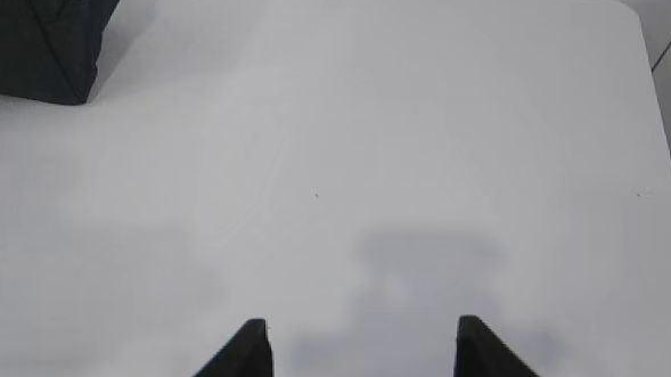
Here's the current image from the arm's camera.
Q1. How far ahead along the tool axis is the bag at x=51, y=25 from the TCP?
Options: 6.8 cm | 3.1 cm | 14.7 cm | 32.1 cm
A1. 32.1 cm

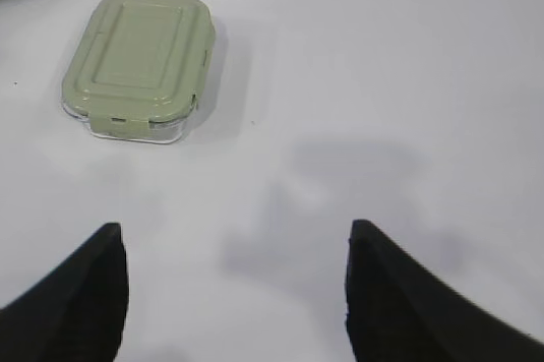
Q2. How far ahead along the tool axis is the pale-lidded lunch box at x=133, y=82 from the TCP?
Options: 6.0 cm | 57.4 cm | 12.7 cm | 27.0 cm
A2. 27.0 cm

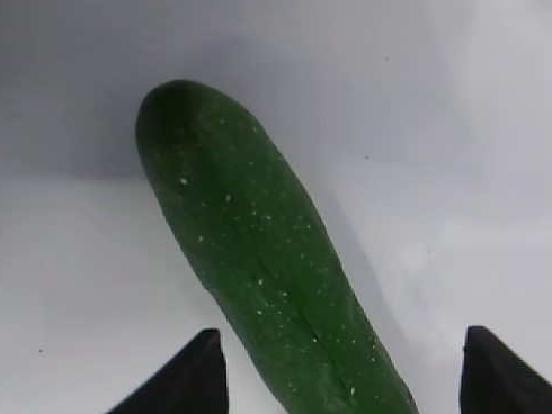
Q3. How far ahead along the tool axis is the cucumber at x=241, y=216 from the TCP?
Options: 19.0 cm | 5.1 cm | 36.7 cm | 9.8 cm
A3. 5.1 cm

